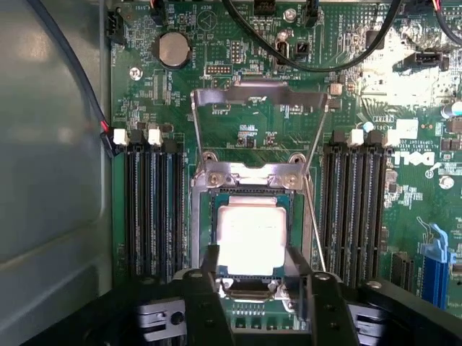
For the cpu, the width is 43 millimetres.
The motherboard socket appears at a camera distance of 174 millimetres.
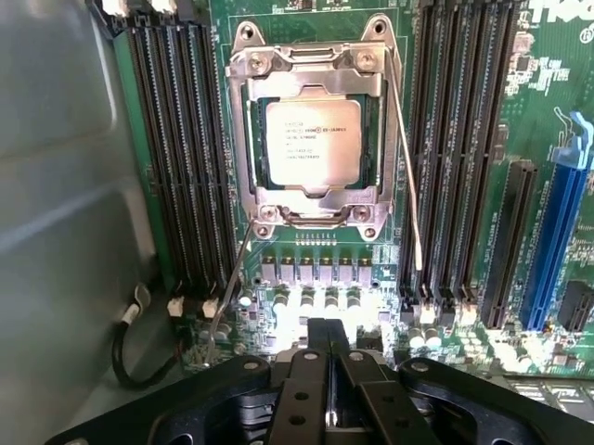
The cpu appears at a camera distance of 168 millimetres.
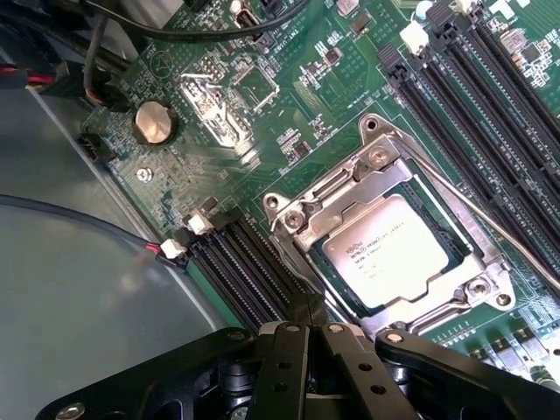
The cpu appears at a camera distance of 150 millimetres.
